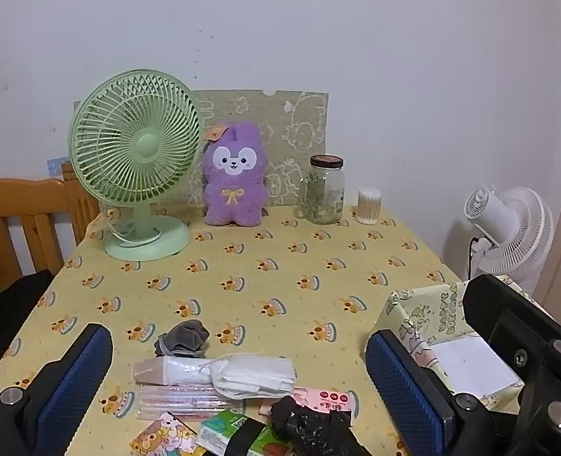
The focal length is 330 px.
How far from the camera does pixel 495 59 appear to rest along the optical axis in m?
0.743

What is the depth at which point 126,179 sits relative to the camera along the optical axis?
17.48 inches

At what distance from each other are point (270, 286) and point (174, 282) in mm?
150

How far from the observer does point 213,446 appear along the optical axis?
8.63 inches

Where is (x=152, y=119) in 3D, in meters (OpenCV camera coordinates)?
(-0.182, -0.160, 0.438)

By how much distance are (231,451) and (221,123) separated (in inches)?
25.77

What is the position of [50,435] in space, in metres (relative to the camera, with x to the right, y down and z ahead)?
(-0.055, 0.052, 0.055)

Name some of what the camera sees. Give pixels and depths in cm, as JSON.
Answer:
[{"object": "yellow table", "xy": [287, 268], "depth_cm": 55.2}]

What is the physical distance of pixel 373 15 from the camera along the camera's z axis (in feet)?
2.171

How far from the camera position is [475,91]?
0.777 m

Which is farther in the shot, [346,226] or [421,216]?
[421,216]

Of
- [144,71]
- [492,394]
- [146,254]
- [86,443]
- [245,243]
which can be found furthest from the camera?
[245,243]

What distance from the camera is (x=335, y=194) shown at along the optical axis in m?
0.708

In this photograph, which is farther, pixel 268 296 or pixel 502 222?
pixel 502 222

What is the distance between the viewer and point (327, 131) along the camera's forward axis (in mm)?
763

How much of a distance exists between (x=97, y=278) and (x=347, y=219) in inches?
21.40

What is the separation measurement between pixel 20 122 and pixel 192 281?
1.997 ft

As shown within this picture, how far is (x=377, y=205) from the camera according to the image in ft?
2.390
